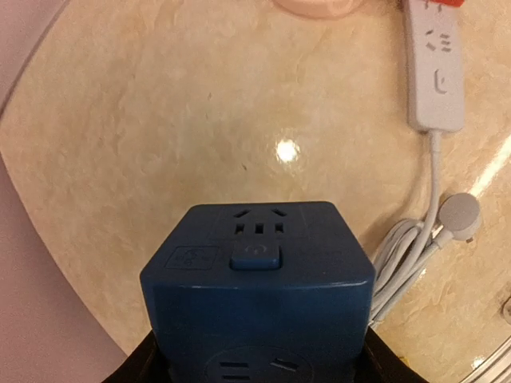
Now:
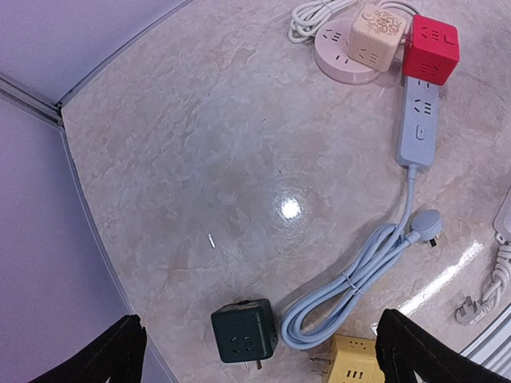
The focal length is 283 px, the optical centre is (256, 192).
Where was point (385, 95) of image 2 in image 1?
[378, 28]
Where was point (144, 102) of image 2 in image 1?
[67, 106]
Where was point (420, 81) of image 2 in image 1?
[428, 4]
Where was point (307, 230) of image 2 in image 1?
hidden
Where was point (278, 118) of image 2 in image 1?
[228, 89]
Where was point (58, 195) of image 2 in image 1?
[15, 237]
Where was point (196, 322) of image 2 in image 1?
hidden
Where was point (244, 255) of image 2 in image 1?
hidden
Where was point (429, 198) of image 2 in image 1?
[459, 172]
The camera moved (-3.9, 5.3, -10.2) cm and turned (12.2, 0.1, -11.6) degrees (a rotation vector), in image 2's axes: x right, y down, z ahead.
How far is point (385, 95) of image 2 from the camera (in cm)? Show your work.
Same point in image 1: (378, 28)
Lens distortion: too large to triangulate
Estimated depth ≈ 33.1 cm
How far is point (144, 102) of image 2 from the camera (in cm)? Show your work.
Same point in image 1: (67, 106)
Lens distortion: too large to triangulate
Estimated depth ≈ 40.6 cm
